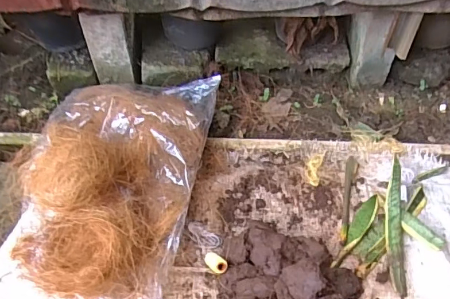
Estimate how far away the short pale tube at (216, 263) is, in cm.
72.4
